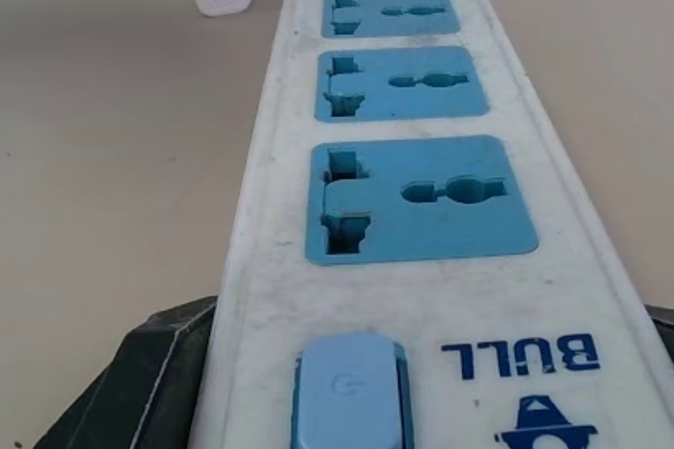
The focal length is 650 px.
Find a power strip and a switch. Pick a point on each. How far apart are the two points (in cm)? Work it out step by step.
Power strip: at (446, 410), depth ≈ 7.0 cm
Switch: at (350, 415), depth ≈ 6.6 cm
Difference across the image ≈ 1.0 cm
Depth difference = 7.0 - 6.6 = 0.4 cm
Distance = √(difference across the image² + depth difference²) = √(1.0² + 0.4²) = 1.1 cm
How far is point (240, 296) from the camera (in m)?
0.082
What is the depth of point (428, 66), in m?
0.133
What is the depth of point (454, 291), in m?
0.081
